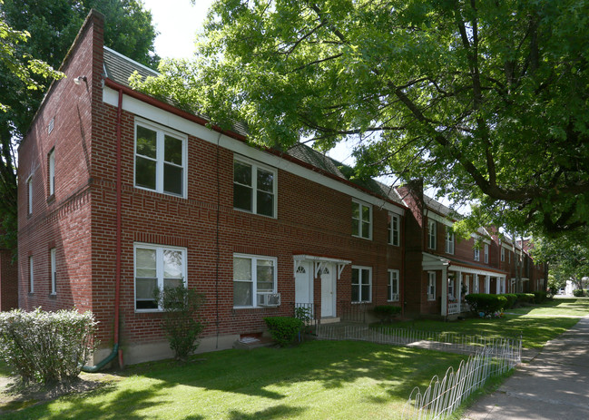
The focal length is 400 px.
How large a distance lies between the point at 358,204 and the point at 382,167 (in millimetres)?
5264

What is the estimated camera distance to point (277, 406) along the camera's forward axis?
6141 millimetres

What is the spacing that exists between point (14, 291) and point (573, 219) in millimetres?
24900

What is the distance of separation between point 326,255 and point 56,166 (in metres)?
9.74

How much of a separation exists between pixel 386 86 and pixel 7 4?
16.5 m

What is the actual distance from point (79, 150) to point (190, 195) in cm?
283

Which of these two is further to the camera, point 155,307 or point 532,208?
point 532,208

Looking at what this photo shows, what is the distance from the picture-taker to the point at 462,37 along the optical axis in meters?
9.31

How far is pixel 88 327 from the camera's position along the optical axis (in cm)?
801

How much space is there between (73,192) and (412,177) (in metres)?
10.8

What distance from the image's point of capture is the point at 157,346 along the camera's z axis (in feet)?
31.3

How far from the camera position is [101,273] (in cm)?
879

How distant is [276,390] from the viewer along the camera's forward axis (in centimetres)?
705

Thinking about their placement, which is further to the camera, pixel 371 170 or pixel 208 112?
pixel 371 170

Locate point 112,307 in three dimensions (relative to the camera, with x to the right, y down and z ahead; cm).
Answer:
(-402, 214, 887)

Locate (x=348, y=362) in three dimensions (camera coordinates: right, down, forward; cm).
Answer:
(126, 359, 947)

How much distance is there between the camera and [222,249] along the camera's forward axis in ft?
37.7

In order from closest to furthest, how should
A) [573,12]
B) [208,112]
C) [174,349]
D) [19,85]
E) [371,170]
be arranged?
[573,12], [174,349], [208,112], [371,170], [19,85]

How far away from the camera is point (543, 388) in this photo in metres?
7.38

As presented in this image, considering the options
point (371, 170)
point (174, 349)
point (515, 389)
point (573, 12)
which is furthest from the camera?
point (371, 170)

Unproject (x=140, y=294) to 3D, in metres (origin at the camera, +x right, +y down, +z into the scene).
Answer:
(-3.66, 2.00, 9.55)

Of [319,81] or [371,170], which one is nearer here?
[319,81]

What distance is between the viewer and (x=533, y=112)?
8242 mm
